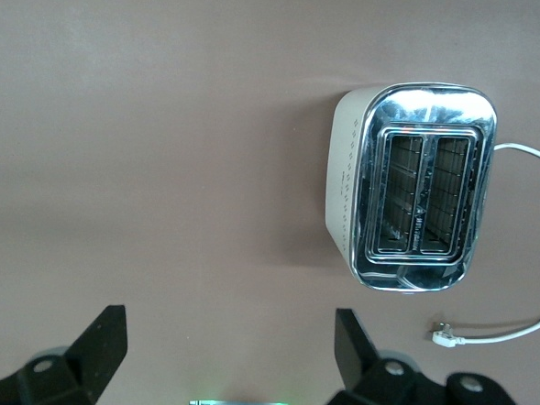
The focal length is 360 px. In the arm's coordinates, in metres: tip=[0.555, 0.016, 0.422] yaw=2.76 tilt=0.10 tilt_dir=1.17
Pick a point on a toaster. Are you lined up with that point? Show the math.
Toaster: at (411, 155)
Going straight down, the gripper lands at: (248, 168)
Offset right in the picture ≈ 0.190 m
Offset up in the picture ≈ 0.042 m
Picture right, in the arm's axes = (cos(yaw), sin(yaw)) = (cos(2.76), sin(2.76)) = (-0.928, 0.372)
Picture up, in the arm's axes = (-sin(yaw), cos(yaw)) = (-0.372, -0.928)
Move = offset right × picture right + offset up × picture up = 0.190 × (-0.928, 0.372) + 0.042 × (-0.372, -0.928) = (-0.192, 0.032) m
New position = tip + move = (0.555, 0.016) + (-0.192, 0.032) = (0.363, 0.048) m
Length of the move = √((-0.192)² + 0.032²) = 0.195 m
Lined up (within 0.02 m)? 0.195 ≥ 0.02, so no
